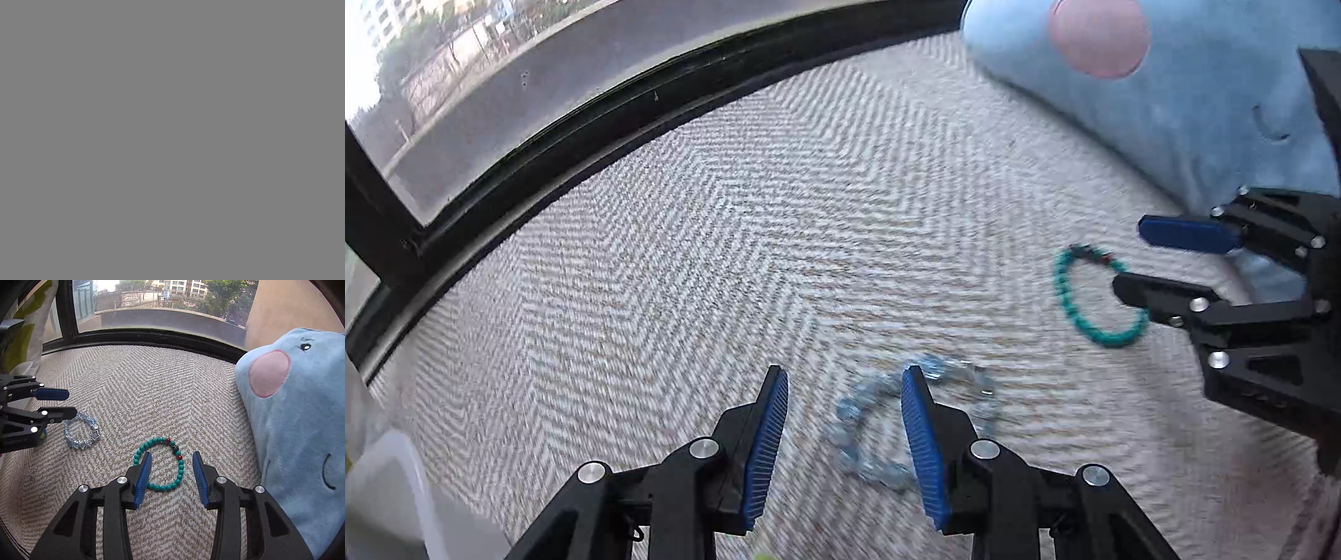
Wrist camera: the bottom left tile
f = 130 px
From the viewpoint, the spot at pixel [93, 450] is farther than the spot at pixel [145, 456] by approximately 2.7 cm.
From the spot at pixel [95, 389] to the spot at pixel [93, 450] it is 11.3 cm.
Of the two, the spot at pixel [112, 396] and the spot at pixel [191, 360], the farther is the spot at pixel [191, 360].
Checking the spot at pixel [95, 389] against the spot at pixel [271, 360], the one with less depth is the spot at pixel [271, 360].
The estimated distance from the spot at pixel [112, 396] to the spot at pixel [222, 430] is 17.3 cm.
